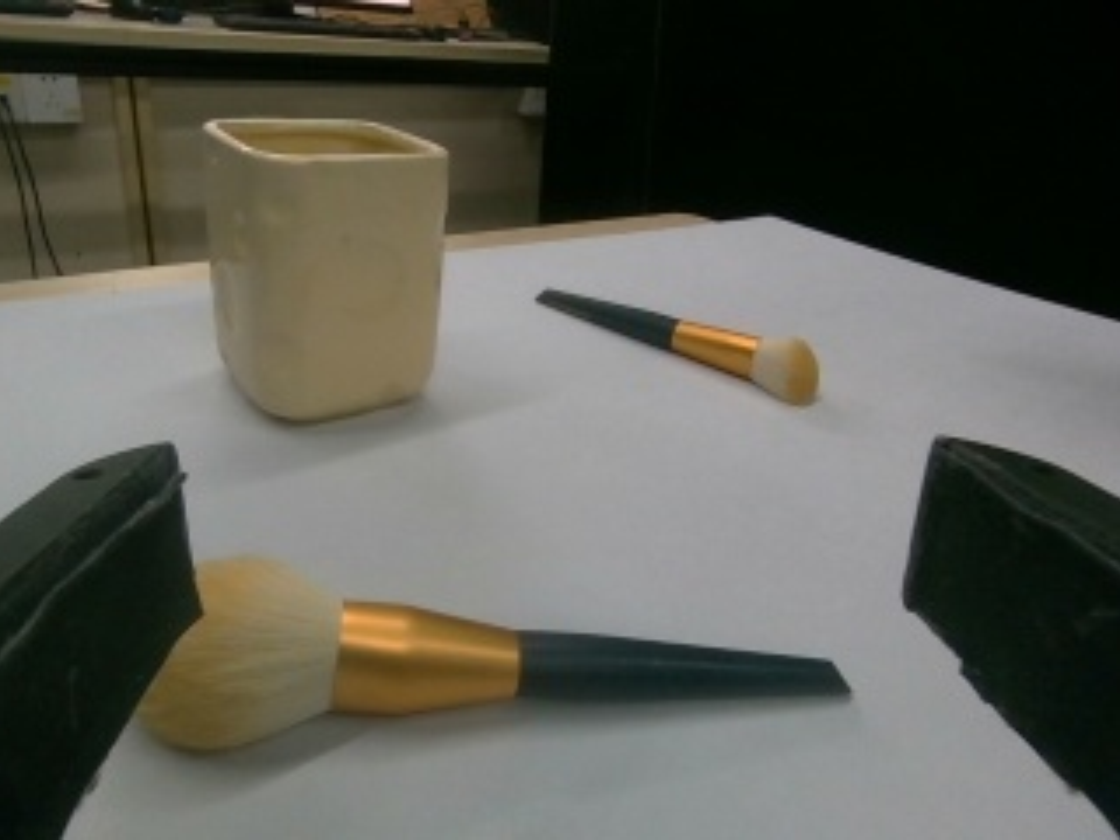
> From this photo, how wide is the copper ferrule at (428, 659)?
It's about 2.4 cm across.
